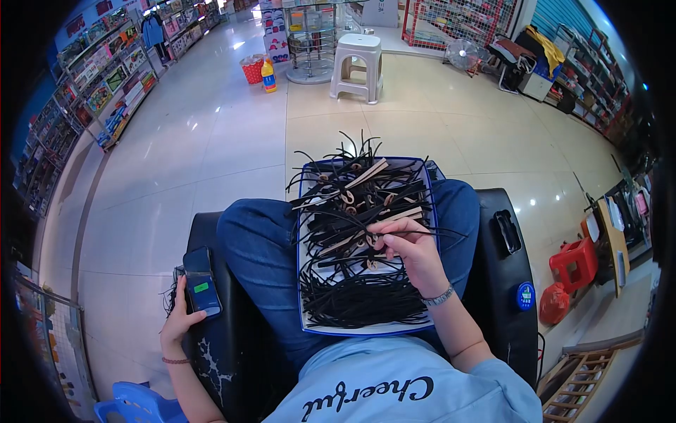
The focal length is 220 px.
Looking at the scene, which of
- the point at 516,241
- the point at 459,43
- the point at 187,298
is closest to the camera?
the point at 187,298

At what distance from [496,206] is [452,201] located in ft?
0.63

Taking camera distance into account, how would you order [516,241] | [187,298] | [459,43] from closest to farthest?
[187,298], [516,241], [459,43]

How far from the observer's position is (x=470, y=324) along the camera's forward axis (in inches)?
12.00

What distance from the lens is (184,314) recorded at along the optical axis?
12.48 inches

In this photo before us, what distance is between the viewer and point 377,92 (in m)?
1.39

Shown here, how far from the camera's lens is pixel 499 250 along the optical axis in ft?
1.35

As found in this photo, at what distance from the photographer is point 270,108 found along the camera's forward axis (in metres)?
1.55

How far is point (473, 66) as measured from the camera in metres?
1.74

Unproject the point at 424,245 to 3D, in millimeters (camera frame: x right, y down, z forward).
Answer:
(123, 46, 288)

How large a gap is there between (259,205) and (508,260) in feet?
1.91

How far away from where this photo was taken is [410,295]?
412 millimetres

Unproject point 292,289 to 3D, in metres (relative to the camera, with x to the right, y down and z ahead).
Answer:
(-0.088, 0.147, 0.397)

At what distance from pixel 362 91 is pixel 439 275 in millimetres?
1439

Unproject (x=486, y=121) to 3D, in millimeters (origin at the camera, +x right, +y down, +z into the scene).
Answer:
(1396, -865, 1538)

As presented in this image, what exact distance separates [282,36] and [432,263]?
2.40 m

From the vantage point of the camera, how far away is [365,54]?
3.658 feet

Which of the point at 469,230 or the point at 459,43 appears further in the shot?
the point at 459,43

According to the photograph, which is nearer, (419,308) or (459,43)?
(419,308)

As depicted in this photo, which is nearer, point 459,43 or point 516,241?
point 516,241

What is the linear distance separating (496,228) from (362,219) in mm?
346

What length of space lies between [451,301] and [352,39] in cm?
158.2

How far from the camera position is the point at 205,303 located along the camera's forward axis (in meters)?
0.36
